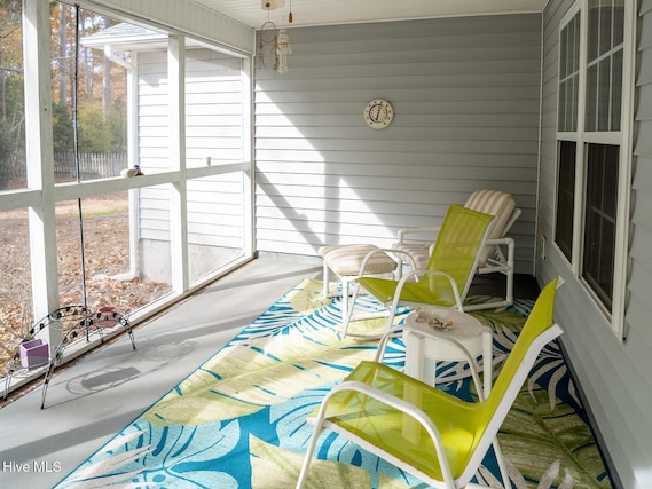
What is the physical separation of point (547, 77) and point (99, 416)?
4.50 meters

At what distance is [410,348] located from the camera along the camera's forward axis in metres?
2.82

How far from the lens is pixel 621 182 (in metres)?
2.30

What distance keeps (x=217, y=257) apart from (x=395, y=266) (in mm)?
2607

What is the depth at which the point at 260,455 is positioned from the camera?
261cm

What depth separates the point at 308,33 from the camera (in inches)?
246

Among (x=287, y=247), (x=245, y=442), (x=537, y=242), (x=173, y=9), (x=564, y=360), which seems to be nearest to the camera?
(x=245, y=442)

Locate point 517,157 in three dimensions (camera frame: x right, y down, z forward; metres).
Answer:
(1.86, -0.85, 5.71)

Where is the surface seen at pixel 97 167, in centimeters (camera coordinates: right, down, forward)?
(-159, -54, 409)

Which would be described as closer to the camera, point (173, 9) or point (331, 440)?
point (331, 440)

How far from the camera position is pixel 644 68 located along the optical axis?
2097 mm

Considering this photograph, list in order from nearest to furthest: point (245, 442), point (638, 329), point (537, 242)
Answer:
point (638, 329), point (245, 442), point (537, 242)

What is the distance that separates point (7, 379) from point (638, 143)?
327 cm

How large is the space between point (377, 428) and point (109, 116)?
10.5ft

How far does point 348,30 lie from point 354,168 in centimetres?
143

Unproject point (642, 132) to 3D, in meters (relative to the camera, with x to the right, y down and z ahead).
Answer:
(1.15, -0.41, 2.13)

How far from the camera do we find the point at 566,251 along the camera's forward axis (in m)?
3.93

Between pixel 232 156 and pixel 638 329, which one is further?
pixel 232 156

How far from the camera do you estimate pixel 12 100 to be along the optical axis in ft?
10.8

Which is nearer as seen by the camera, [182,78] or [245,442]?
[245,442]

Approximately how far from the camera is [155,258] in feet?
17.1

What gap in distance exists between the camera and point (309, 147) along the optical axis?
21.0ft

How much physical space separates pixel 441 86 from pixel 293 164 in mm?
1792
